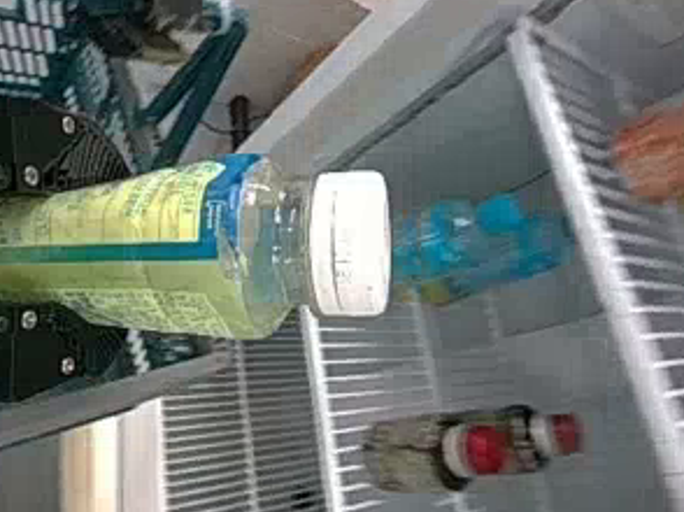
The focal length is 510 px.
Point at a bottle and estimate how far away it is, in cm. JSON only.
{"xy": [187, 250], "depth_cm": 12.8}
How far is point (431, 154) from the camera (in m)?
0.58
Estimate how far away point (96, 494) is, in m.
0.87
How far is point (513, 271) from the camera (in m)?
0.54
